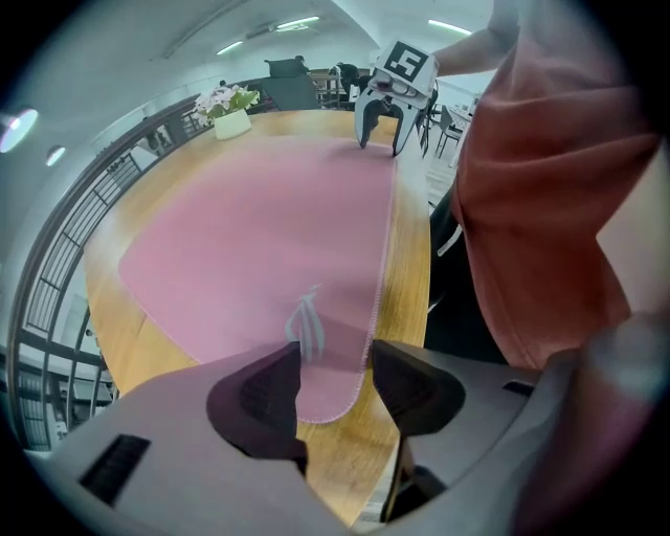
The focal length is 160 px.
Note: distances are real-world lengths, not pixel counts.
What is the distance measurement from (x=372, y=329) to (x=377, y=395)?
47 mm

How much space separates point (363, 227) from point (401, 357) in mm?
125

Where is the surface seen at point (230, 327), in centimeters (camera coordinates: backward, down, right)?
(-10.9, 4.9, -8.3)

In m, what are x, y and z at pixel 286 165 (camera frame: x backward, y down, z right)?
(-0.230, -0.164, -0.079)

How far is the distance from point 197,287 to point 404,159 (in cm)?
36.9

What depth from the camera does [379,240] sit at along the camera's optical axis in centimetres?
15.2

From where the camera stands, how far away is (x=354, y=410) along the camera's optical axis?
83mm

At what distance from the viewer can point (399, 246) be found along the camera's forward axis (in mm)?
149

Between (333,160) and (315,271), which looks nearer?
(315,271)

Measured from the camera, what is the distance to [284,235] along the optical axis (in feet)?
0.505

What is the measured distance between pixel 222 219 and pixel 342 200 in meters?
0.151

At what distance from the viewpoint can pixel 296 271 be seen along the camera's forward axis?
0.134m

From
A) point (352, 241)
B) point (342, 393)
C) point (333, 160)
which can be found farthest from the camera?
point (333, 160)

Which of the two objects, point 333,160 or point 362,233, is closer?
point 362,233

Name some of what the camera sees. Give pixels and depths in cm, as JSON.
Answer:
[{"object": "small pale emblem", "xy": [305, 318], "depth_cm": 11.4}]

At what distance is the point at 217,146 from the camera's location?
0.345 m

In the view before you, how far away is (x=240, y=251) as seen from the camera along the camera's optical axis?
0.144 meters

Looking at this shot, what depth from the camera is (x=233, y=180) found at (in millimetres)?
214
